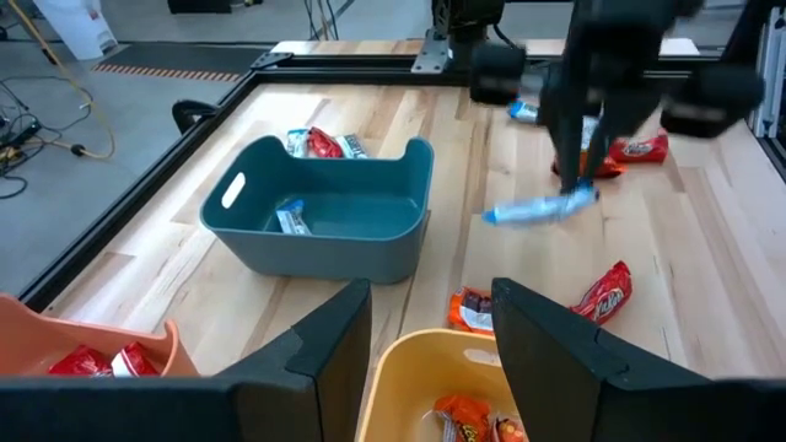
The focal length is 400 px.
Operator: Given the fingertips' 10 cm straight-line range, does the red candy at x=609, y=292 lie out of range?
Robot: yes
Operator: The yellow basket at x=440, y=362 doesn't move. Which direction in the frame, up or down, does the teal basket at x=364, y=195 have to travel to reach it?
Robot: down
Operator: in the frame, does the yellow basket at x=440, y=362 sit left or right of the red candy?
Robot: left
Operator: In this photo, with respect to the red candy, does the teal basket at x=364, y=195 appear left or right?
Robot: left
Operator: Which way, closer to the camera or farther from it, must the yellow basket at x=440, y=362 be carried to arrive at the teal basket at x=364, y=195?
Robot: farther
